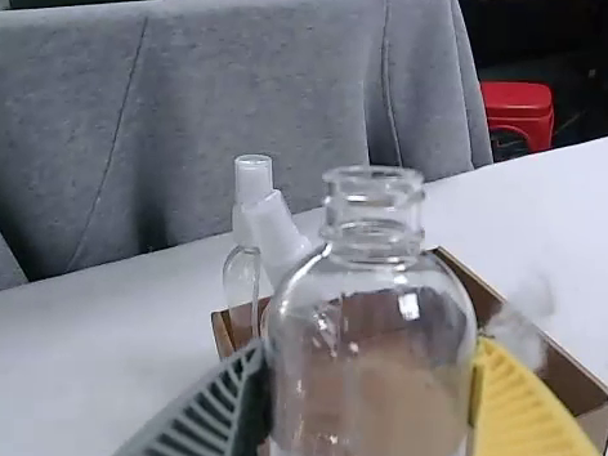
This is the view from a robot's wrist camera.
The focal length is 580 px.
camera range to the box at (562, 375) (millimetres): 273
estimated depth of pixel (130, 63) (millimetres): 425
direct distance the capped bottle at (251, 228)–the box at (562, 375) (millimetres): 165
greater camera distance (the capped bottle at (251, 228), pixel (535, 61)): pixel (535, 61)
